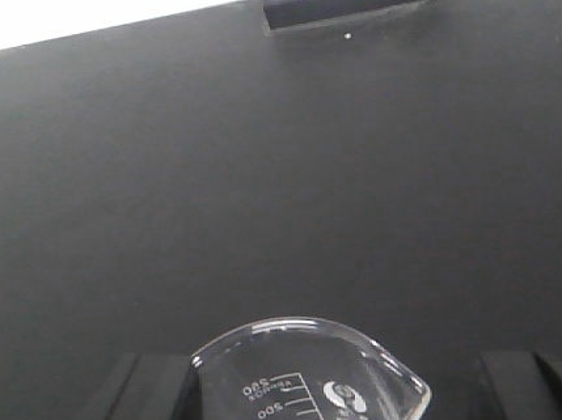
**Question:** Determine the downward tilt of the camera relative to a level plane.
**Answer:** 36 deg

